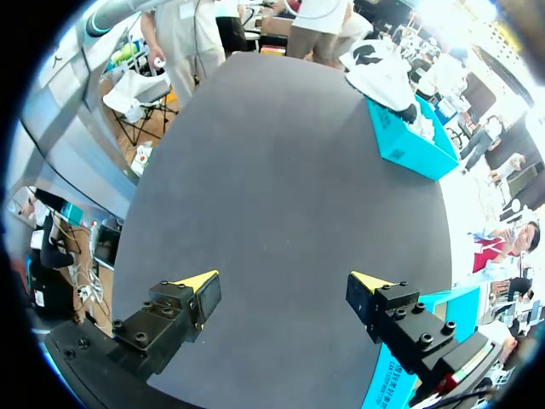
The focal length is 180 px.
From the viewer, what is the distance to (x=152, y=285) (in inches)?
10.58

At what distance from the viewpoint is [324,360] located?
26.9cm

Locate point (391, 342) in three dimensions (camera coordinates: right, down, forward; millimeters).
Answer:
(44, 55, 49)

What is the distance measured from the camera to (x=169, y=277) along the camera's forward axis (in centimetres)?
28.4

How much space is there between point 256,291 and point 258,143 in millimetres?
340

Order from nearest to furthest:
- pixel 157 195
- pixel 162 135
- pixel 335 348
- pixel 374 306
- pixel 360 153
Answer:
pixel 374 306
pixel 335 348
pixel 157 195
pixel 360 153
pixel 162 135

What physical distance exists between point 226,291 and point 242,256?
2.94 inches

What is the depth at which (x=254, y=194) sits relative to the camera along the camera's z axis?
37.4 cm

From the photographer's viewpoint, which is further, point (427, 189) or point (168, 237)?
point (427, 189)

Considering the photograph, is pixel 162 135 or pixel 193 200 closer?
pixel 193 200

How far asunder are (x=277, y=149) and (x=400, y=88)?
314 millimetres

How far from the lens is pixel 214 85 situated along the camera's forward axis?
50.0 centimetres

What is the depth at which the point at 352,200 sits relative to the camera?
408 millimetres

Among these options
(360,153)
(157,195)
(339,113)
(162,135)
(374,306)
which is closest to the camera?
(374,306)

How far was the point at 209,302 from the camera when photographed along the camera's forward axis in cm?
8.9

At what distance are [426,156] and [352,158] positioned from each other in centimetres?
25.9

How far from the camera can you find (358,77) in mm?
212

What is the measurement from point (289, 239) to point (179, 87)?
3.661 ft

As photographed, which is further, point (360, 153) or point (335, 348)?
point (360, 153)

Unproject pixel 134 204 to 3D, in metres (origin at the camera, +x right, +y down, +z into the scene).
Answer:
(-0.361, -0.011, 0.317)

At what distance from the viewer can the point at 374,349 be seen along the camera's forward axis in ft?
0.93

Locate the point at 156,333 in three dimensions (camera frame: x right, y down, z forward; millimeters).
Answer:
(-45, 43, 39)

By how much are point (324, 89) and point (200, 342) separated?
2.807 ft
